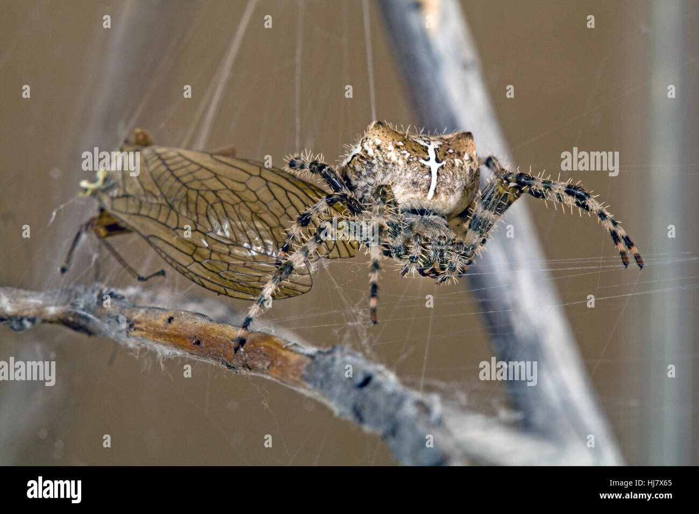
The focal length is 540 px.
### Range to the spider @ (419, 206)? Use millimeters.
37 mm

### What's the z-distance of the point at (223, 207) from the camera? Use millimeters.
37 mm

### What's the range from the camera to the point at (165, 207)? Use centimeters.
3.9 cm

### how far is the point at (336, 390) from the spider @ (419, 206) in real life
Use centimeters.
1.5 cm

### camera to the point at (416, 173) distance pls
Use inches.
1.4 in

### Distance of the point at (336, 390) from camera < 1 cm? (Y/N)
N

